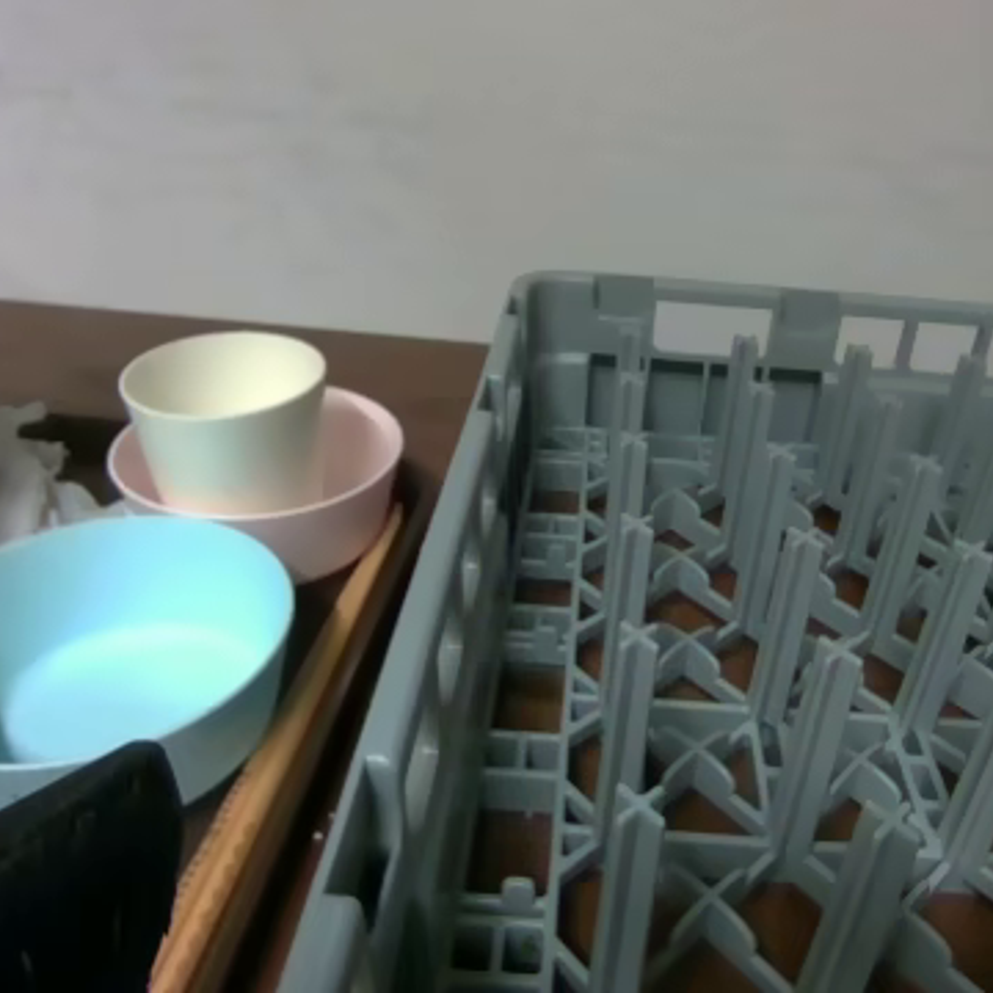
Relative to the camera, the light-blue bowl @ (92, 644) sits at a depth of 0.322 meters.
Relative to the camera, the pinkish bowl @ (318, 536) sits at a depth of 0.355 meters.
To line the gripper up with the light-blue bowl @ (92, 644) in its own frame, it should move 0.185 meters to the left and 0.112 meters down.
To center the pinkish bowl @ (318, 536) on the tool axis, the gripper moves 0.114 meters to the left and 0.092 meters down.
